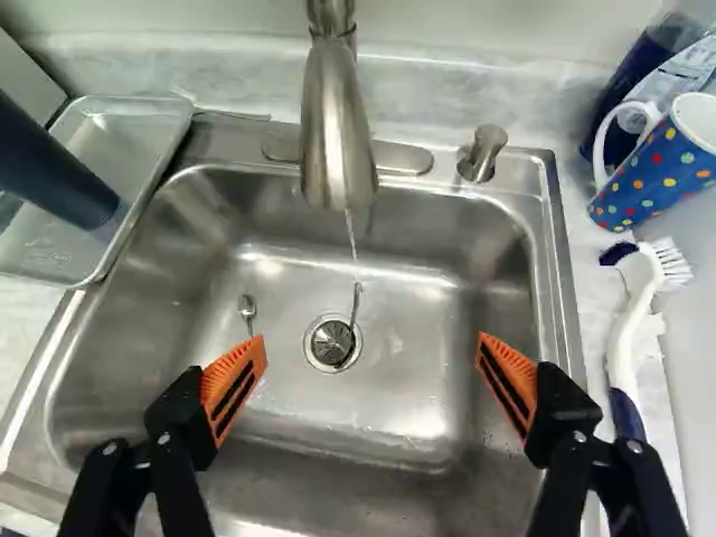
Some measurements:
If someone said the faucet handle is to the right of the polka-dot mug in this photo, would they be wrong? yes
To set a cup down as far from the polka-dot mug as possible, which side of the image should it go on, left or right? left
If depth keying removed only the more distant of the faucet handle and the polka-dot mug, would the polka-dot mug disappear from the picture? no
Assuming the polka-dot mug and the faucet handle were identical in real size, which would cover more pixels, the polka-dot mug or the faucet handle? the polka-dot mug
